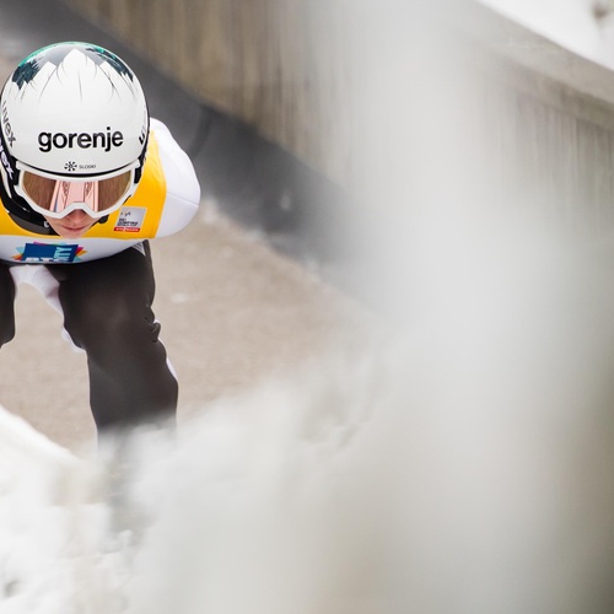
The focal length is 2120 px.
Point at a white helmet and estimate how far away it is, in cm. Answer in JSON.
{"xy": [71, 130], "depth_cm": 322.7}
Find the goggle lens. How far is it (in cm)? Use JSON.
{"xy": [74, 194], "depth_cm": 327.4}
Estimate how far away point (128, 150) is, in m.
3.27
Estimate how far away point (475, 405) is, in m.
2.00
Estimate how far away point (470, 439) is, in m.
1.99
